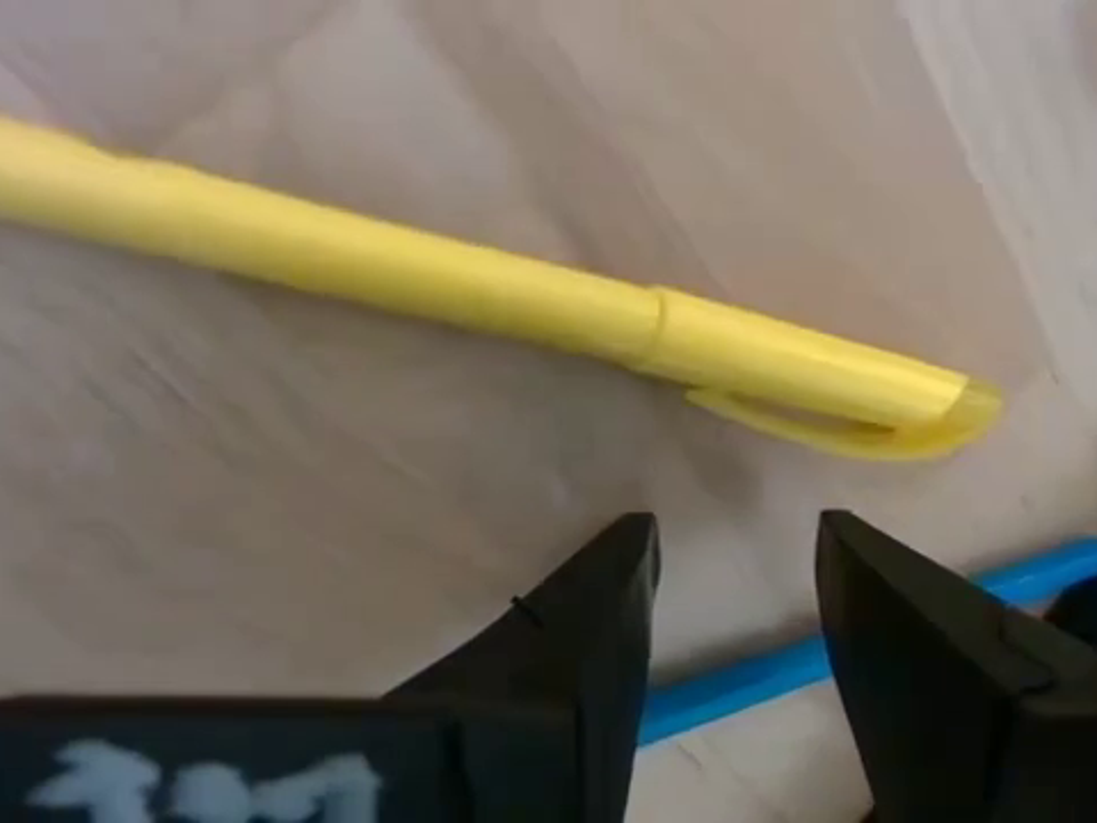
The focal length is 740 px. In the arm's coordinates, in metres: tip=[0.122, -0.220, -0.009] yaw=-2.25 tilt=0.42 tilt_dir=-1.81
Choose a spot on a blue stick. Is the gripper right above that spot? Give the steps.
Blue stick: pixel (748, 673)
Going straight down, the gripper lands at: (711, 525)
Error right in the picture ≈ 0.007 m
Error up in the picture ≈ -0.026 m
Picture right, in the arm's axes = (cos(yaw), sin(yaw)) = (cos(-2.25), sin(-2.25)) = (-0.628, -0.778)
Picture up, in the arm's axes = (-sin(yaw), cos(yaw)) = (0.778, -0.628)
Move = error right × picture right + error up × picture up = 0.007 × (-0.628, -0.778) + (-0.026) × (0.778, -0.628) = (-0.025, 0.011) m
Goal = tip + move = (0.122, -0.220) + (-0.025, 0.011) = (0.097, -0.209) m
Distance to move = √((-0.025)² + 0.011²) = 0.027 m
Lined up (within 0.02 m)? 0.027 ≥ 0.02, so no
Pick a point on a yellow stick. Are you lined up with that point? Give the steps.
Yellow stick: pixel (449, 273)
Going straight down, the gripper lands at: (711, 525)
Error right in the picture ≈ -0.039 m
Error up in the picture ≈ 0.038 m
Picture right, in the arm's axes = (cos(yaw), sin(yaw)) = (cos(-2.25), sin(-2.25)) = (-0.628, -0.778)
Picture up, in the arm's axes = (-sin(yaw), cos(yaw)) = (0.778, -0.628)
Move = error right × picture right + error up × picture up = -0.039 × (-0.628, -0.778) + 0.038 × (0.778, -0.628) = (0.054, 0.006) m
Goal = tip + move = (0.122, -0.220) + (0.054, 0.006) = (0.176, -0.214) m
Distance to move = √(0.054² + 0.006²) = 0.054 m
Lined up (within 0.02 m)? 0.054 ≥ 0.02, so no
